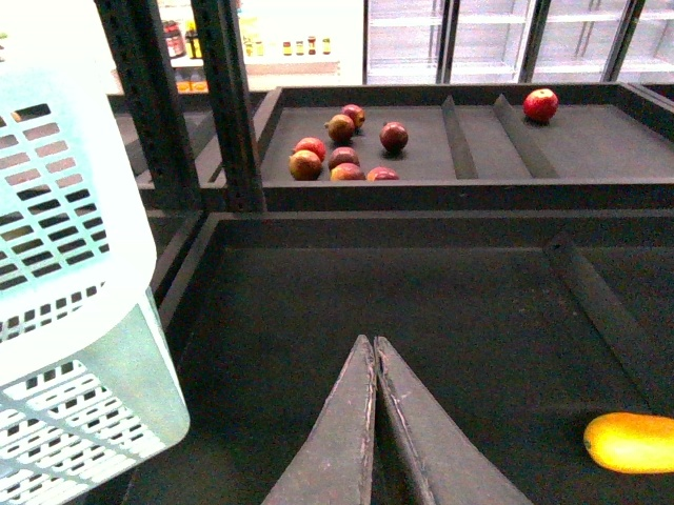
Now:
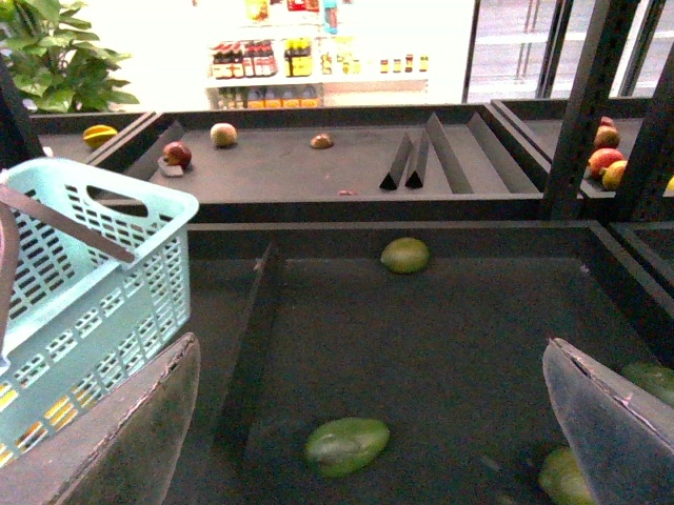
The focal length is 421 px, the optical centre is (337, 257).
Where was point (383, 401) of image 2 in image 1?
hidden
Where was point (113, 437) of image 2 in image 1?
on the gripper
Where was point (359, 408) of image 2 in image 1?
hidden
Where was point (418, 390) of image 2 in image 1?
hidden
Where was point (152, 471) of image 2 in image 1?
on the gripper
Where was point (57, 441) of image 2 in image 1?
on the gripper
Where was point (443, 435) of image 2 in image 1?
hidden
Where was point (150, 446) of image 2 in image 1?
on the gripper
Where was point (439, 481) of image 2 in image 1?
out of view
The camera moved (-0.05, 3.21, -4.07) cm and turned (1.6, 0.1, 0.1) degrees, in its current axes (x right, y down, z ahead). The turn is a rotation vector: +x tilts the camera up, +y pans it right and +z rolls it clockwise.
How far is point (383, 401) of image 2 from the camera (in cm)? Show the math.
Match in image 1: hidden, so can't triangulate
Depth ~ 57.1 cm
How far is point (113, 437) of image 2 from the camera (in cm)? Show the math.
Match in image 1: it moves with the camera, so can't triangulate
Depth ~ 6.7 cm
